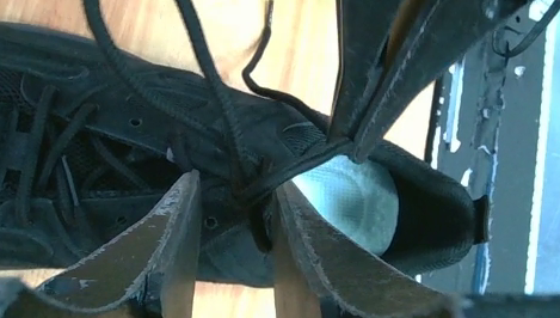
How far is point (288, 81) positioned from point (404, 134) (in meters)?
0.101

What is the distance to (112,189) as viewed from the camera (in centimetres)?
17.2

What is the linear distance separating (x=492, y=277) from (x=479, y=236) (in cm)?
20.7

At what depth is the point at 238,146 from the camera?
0.176 m

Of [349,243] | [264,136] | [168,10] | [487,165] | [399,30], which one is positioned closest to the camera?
[349,243]

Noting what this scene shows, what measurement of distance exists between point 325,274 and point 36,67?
0.460 feet

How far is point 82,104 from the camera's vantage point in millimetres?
172

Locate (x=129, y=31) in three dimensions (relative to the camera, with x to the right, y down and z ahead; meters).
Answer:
(-0.078, -0.065, 0.257)

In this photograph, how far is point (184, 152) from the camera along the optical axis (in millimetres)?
171

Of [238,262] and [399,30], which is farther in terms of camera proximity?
[238,262]

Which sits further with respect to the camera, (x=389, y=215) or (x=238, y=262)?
(x=389, y=215)

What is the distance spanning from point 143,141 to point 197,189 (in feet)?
0.161

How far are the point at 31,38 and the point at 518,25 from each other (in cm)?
37.7

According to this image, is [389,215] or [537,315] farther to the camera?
[389,215]

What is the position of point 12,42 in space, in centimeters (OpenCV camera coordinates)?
(-10.0, -4.3, 18.2)

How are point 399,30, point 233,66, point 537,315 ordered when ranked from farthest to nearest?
point 233,66
point 399,30
point 537,315

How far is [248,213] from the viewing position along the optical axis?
6.81 inches

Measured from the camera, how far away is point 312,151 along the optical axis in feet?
0.633

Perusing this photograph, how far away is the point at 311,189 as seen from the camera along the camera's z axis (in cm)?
25.5

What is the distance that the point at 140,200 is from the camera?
171mm

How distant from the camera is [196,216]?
0.396 feet

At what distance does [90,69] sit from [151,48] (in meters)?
0.082

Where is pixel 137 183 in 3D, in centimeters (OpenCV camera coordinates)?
(-4.9, 0.8, 17.4)
